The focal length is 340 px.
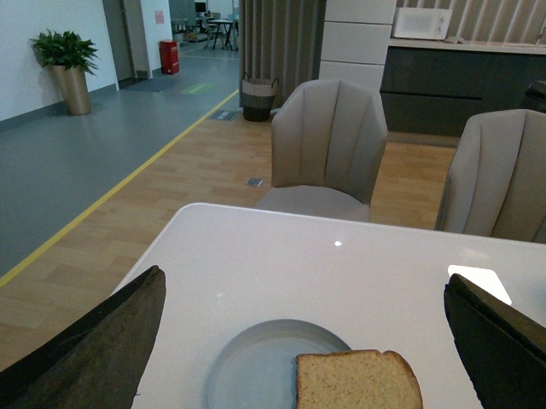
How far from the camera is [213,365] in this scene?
454 millimetres

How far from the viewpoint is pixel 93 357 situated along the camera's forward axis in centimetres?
6.6

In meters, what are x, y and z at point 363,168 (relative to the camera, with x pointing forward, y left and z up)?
(1.193, -0.319, 0.144)

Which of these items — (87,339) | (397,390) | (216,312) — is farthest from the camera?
(216,312)

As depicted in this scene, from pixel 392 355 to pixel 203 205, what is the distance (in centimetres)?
56.0

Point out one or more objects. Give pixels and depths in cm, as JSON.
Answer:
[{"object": "plate", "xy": [256, 365], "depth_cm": 45.5}]

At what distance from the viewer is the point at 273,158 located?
125.3 centimetres

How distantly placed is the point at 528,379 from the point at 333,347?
439mm

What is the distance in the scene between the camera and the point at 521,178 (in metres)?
1.00

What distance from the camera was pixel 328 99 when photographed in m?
1.17

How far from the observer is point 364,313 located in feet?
1.78

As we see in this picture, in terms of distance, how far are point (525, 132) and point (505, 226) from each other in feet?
0.96

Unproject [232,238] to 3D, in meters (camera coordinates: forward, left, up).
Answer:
(0.730, 0.086, -0.062)

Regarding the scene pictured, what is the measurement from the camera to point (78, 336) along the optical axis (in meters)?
0.07

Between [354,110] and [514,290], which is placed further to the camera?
[354,110]

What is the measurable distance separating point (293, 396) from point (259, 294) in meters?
0.19

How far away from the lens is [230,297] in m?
0.57

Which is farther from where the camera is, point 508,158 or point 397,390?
point 508,158
